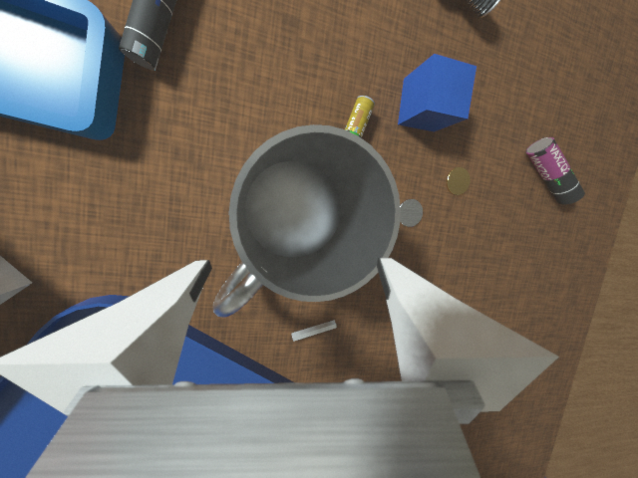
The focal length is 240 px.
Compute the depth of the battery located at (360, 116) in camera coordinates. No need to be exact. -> approximately 18 cm
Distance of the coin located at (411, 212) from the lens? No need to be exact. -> approximately 22 cm
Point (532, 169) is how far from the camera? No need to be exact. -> approximately 24 cm
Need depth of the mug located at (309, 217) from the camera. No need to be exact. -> approximately 19 cm
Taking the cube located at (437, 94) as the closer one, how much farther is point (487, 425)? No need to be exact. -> approximately 12 cm
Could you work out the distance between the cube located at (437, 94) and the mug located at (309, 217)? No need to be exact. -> approximately 12 cm
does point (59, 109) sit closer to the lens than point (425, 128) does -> yes
